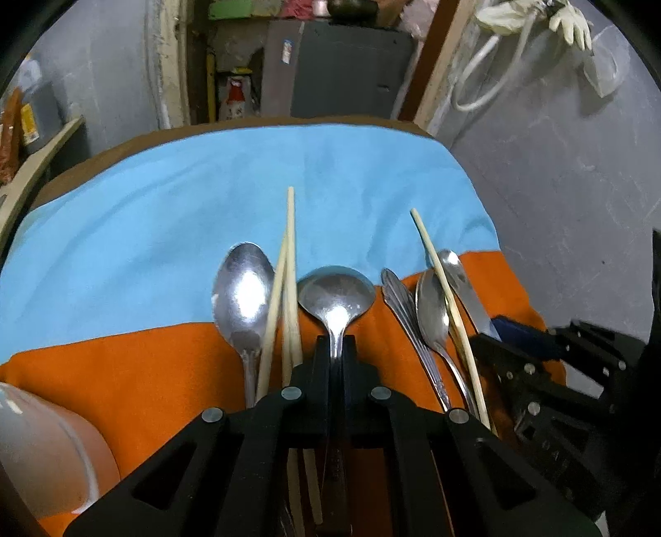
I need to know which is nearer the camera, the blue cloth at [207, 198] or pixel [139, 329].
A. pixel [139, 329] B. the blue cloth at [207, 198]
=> A. pixel [139, 329]
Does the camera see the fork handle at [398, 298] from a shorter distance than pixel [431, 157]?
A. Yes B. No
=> A. Yes
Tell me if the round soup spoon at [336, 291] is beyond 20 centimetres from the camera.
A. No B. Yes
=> A. No
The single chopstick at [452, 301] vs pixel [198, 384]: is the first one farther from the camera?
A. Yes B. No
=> A. Yes
